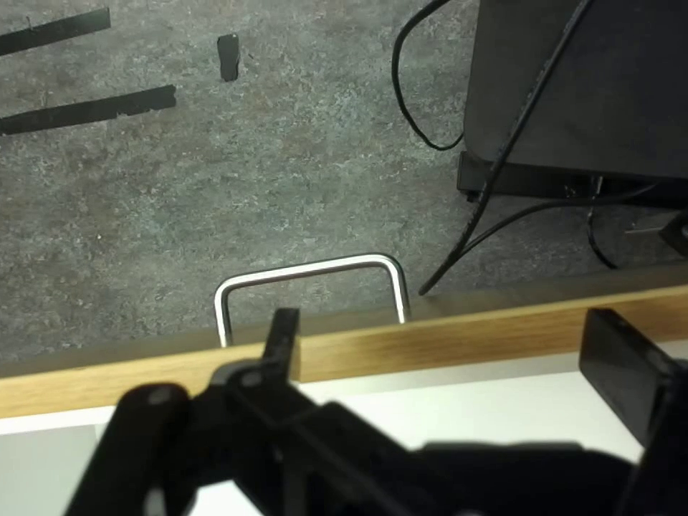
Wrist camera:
By my estimate, the spot at pixel <583, 53> is 29 cm from the camera.
Measured from the camera, the spot at pixel <116, 292> is 118 cm away.
From where the picture was taken, the spot at pixel <198, 50> is about 116 cm away.
Along the camera's viewing axis, the spot at pixel <218, 163> is 114 cm out.
Between the spot at pixel <64, 136> and the spot at pixel <438, 183>, the one lying at greater depth is the spot at pixel <64, 136>.
